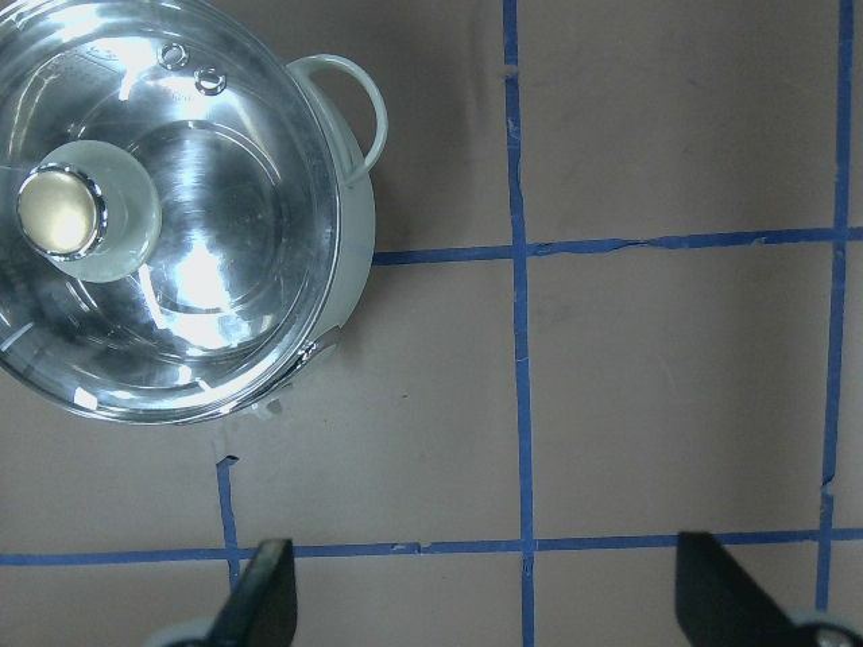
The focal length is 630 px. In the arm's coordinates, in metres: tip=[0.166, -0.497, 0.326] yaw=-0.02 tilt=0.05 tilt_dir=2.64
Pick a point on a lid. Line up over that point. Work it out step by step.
Lid: pixel (70, 50)
Where the gripper would land: (469, 360)
Error right in the image ≈ -0.220 m
Error up in the image ≈ 0.198 m
Image right, in the arm's axes = (cos(yaw), sin(yaw)) = (cos(-0.02), sin(-0.02)) = (1.000, -0.020)
Image up, in the arm's axes = (-sin(yaw), cos(yaw)) = (0.020, 1.000)
Move = error right × image right + error up × image up = -0.220 × (1.000, -0.020) + 0.198 × (0.020, 1.000) = (-0.216, 0.202) m
New position = tip + move = (0.166, -0.497) + (-0.216, 0.202) = (-0.050, -0.295) m
Distance to move = √((-0.216)² + 0.202²) = 0.296 m
Already lined up (within 0.02 m)? 0.296 ≥ 0.02, so no
